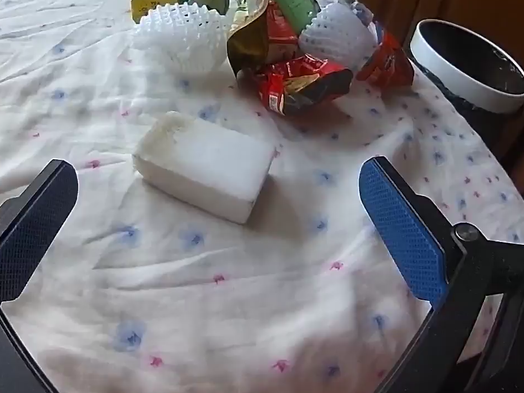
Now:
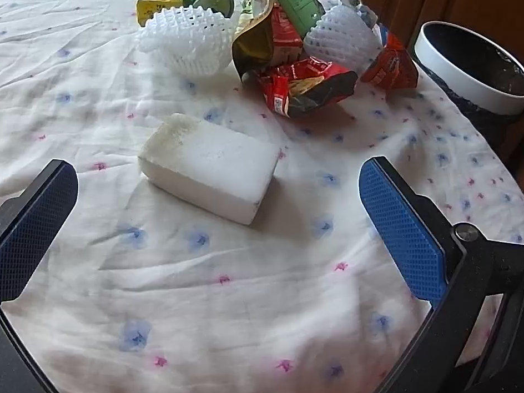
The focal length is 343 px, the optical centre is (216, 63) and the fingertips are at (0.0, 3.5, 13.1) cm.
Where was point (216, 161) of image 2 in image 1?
[211, 159]
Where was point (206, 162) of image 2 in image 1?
[201, 160]
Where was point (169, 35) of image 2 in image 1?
[163, 32]
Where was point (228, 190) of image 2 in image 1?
[223, 189]
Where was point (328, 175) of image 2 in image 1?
[324, 173]
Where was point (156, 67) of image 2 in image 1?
[150, 65]
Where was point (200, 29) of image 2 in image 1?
[194, 26]
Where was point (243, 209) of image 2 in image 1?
[238, 208]
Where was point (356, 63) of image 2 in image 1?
[352, 60]
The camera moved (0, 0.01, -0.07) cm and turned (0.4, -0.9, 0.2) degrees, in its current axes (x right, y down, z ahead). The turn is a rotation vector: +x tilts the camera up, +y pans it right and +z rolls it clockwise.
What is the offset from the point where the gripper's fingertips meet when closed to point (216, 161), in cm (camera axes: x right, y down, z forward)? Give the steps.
In image 1: (211, 159)
Lens distortion: small
With the camera's turn undone = (211, 159) rotated by (-0.4, 0.9, -0.2) degrees = (217, 162)
Shift in x = 217 - 216 = 1 px, too small to triangulate
Depth by eye ≈ 19.9 cm
Right of the camera = (x - centre x) · depth / focal length = (216 - 216) · 19.9 / 343 = 0.0 cm
Down from the camera = (y - centre y) · depth / focal length = (161 - 63) · 19.9 / 343 = 5.7 cm
Offset = (right, down, depth) - fingertips = (0.0, 5.7, 19.9) - (0.0, 3.5, 13.1) = (0.0, 2.2, 6.8) cm
Between the fingers? no
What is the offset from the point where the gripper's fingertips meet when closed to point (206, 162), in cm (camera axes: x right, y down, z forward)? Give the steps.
In image 1: (201, 160)
Lens distortion: small
With the camera's turn undone = (201, 160) rotated by (-0.4, 0.9, -0.2) degrees = (207, 163)
Shift in x = 207 - 206 = 1 px, too small to triangulate
Depth by eye ≈ 19.8 cm
Right of the camera ≈ -0.6 cm
Down from the camera ≈ 5.9 cm
Offset = (right, down, depth) - fingertips = (-0.6, 5.9, 19.8) - (0.0, 3.5, 13.1) = (-0.6, 2.4, 6.7) cm
Between the fingers? no
